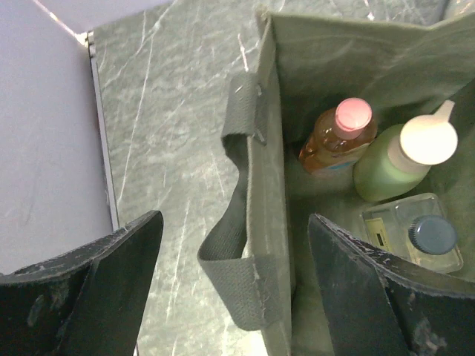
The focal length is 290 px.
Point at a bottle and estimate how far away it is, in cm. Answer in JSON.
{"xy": [399, 157], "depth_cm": 28.8}
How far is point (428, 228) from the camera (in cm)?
25.5
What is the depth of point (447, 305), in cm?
5.7
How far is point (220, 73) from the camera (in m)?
0.514
